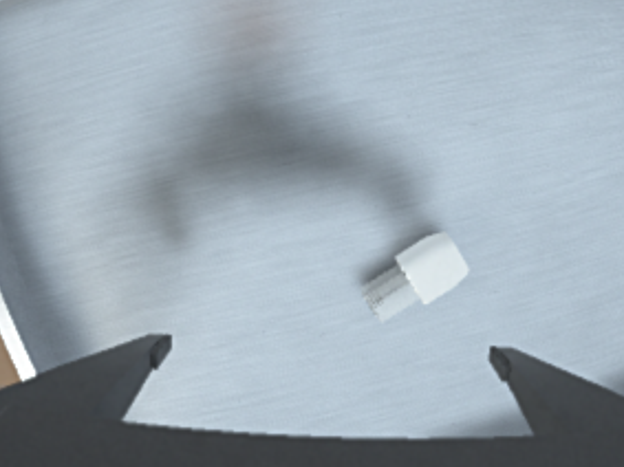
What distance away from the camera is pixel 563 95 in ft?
0.610

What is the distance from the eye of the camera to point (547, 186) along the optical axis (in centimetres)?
19.6

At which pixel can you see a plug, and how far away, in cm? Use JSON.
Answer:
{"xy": [417, 276], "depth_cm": 18.8}

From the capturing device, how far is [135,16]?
166 mm

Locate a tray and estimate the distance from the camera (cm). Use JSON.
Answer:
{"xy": [384, 131], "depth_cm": 18.5}

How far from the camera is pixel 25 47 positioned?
6.49 inches

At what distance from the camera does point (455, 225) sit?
19.8cm

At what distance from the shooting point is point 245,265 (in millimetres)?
195

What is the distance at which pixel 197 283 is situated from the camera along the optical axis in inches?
7.71

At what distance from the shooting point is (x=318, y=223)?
193 millimetres

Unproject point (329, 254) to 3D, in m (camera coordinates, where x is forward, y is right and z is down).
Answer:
(0.197, 0.006, 0.007)
